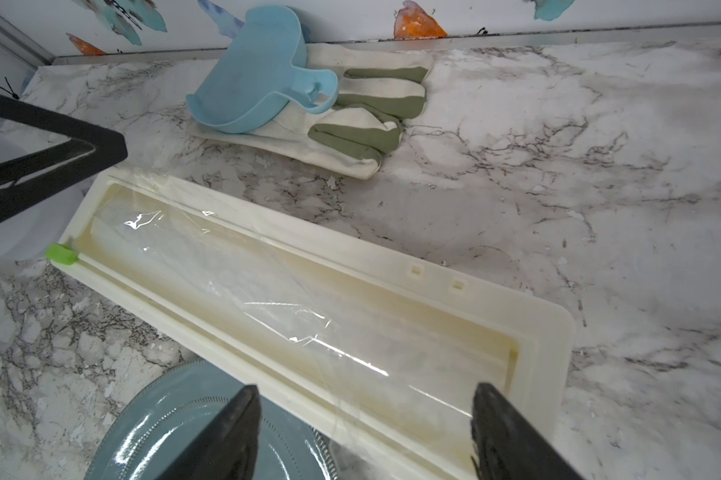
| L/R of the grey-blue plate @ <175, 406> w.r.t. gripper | Left. |
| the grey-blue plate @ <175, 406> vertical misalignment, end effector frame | Down 14cm. |
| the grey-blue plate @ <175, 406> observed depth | 24cm. |
